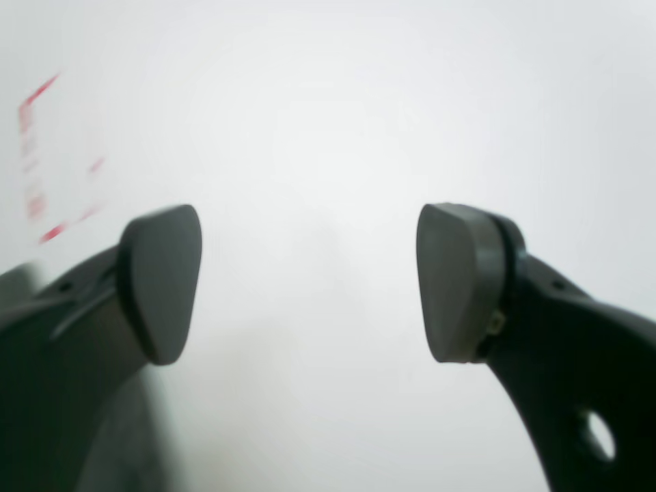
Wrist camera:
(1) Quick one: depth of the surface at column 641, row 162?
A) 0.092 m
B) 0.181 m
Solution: B) 0.181 m
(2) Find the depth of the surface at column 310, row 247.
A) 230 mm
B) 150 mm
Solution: A) 230 mm
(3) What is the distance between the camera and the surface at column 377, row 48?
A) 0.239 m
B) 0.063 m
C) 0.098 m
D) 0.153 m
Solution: A) 0.239 m
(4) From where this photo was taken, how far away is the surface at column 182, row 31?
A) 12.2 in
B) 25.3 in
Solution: A) 12.2 in
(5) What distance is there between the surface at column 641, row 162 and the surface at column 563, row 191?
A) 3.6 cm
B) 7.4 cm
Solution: A) 3.6 cm
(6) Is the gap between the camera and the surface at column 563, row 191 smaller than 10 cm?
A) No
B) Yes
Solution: A) No
